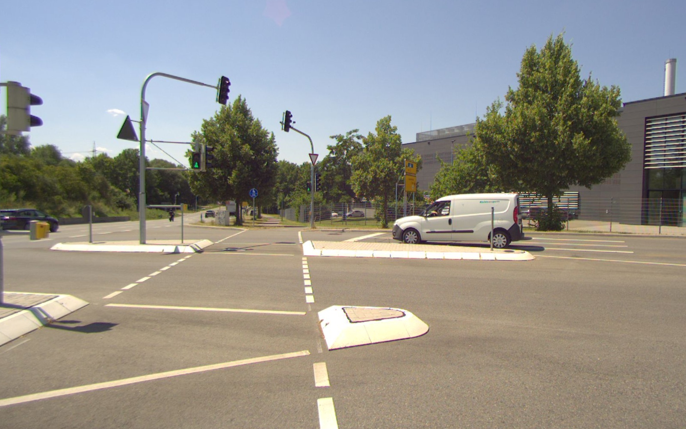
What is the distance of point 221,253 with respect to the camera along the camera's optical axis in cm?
1193

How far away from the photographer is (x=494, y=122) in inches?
875

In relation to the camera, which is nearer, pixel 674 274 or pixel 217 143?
pixel 674 274

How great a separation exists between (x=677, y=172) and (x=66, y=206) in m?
67.3

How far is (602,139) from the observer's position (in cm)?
2201

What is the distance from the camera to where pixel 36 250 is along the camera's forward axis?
12.9 meters

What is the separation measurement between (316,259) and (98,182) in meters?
70.2

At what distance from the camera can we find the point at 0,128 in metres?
5.44

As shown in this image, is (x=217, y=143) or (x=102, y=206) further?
(x=102, y=206)

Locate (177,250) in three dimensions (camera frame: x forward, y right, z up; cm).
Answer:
(1284, -490, -103)

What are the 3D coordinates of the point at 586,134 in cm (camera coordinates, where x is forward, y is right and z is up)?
(1858, 1112, 349)

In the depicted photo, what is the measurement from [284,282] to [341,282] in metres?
1.05

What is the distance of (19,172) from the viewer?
49809mm

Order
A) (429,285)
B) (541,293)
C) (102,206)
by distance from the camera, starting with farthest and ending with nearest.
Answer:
(102,206) → (429,285) → (541,293)

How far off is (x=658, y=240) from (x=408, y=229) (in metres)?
9.22

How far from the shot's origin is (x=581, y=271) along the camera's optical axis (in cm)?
902

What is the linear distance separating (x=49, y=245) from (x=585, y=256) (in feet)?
53.5

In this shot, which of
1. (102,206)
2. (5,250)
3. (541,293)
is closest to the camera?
(541,293)

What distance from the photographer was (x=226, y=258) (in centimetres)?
1110

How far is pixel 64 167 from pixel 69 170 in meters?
3.11

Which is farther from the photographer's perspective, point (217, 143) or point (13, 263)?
point (217, 143)

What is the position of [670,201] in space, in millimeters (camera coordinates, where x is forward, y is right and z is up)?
(43893, 35653, 1381)

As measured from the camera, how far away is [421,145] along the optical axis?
71.5 metres
